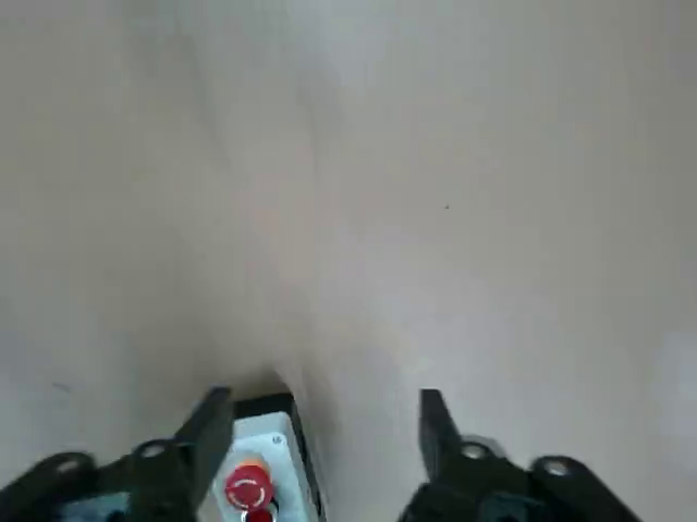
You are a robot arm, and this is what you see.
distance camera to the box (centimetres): 34.6
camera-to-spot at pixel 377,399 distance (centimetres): 41.2
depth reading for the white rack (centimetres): not in view
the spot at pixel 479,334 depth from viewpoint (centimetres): 39.7
